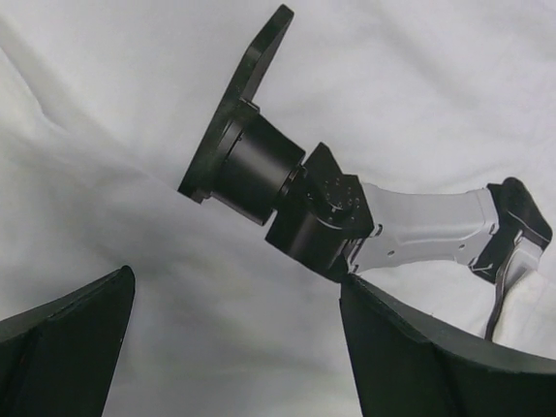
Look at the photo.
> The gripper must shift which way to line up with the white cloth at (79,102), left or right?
Left, judging by the image.
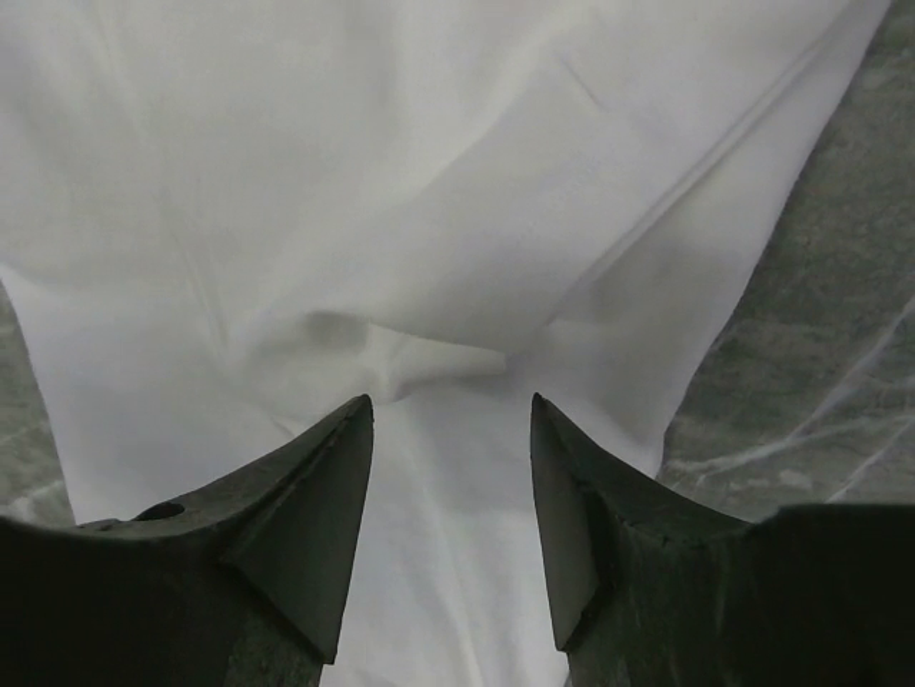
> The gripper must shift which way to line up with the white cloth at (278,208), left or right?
Left, judging by the image.
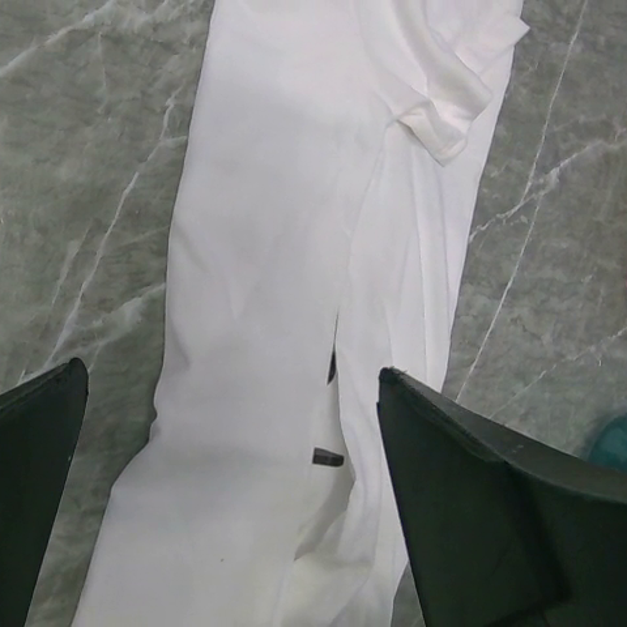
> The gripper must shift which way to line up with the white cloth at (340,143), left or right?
Right, judging by the image.
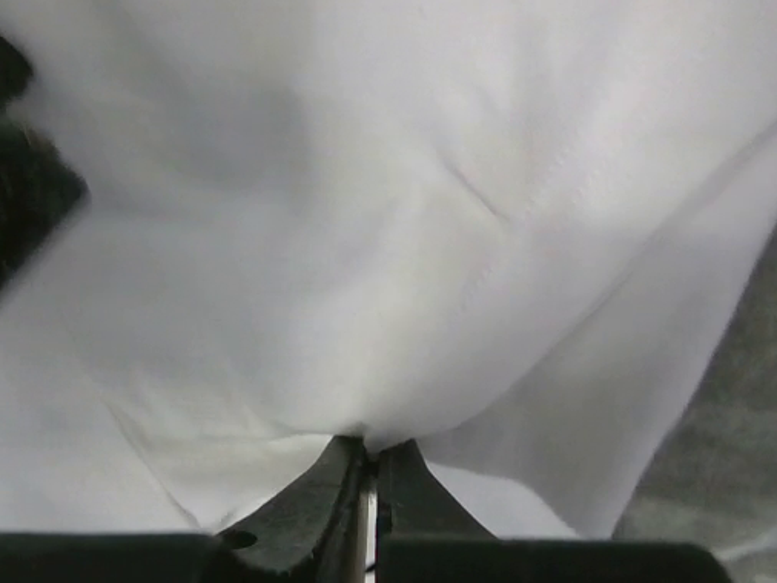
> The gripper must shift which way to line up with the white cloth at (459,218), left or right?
Right, judging by the image.
